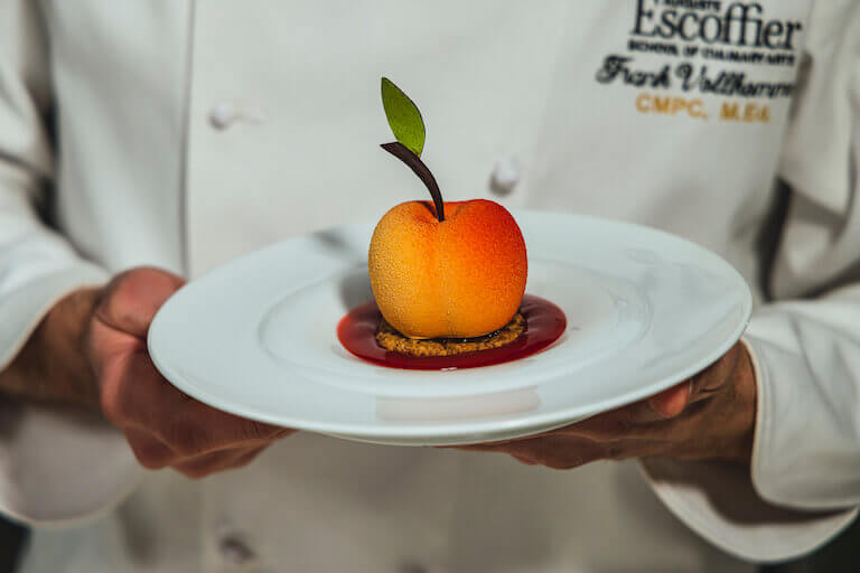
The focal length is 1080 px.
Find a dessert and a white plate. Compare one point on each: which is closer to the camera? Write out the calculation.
Dessert: at (443, 275), depth: about 50.4 cm
White plate: at (346, 395), depth: about 43.5 cm
Depths: 43.5 < 50.4
Closer to the camera: white plate
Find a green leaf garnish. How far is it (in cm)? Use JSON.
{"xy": [403, 118], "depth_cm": 49.7}
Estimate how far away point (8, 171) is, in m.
0.747
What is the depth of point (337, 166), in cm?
67.9
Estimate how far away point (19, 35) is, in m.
0.724
